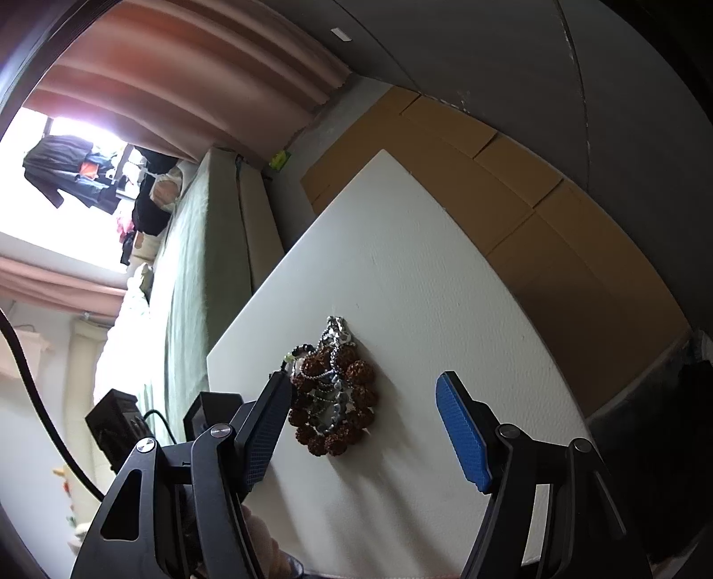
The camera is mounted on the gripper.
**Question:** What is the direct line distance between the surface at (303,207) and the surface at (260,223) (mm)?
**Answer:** approx. 244 mm

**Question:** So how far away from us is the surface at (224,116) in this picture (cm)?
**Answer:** approx. 103.3 cm

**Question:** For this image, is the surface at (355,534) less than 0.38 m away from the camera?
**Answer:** yes

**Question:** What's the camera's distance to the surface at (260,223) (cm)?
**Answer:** approx. 95.5 cm

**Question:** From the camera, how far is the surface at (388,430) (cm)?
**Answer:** approx. 18.2 cm

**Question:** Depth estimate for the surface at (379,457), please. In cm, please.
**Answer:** approx. 18.1 cm

